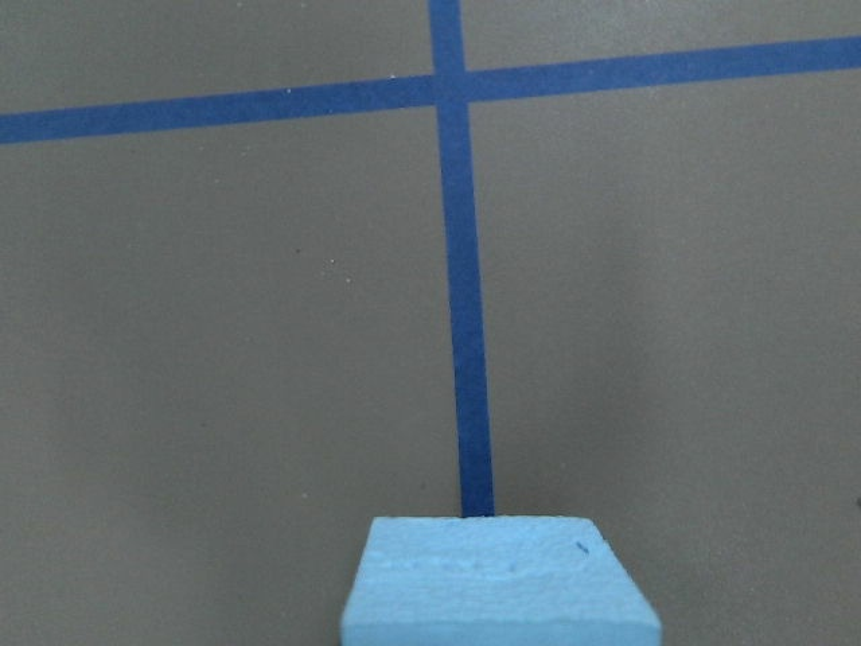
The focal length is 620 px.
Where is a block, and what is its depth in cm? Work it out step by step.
Pixel: (503, 579)
Endpoints: (355, 581), (632, 581)
Span in the image = 632 − 355 = 277 px
True span ≈ 5.5 cm
Distance = focal length × true span ÷ span in the image = 620 × 5.5 ÷ 277 = 12.3 cm
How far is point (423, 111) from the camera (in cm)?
19.8
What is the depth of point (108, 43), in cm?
20.5
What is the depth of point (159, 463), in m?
0.20
